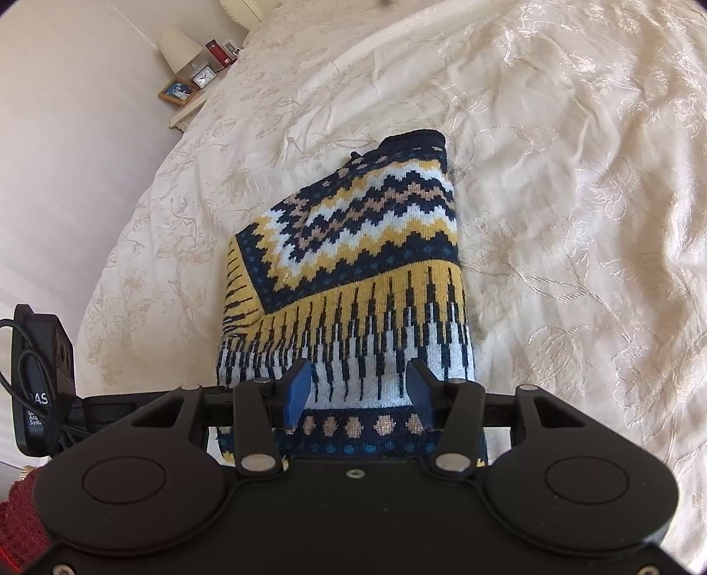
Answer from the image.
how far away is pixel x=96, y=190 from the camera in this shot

Somewhere near 38.1 in.

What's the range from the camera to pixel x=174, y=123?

Around 51.1 in.

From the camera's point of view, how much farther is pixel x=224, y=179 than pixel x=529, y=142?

Roughly 9.5 in farther from the camera.

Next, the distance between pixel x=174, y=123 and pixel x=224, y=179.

I'd say 49.2 in.

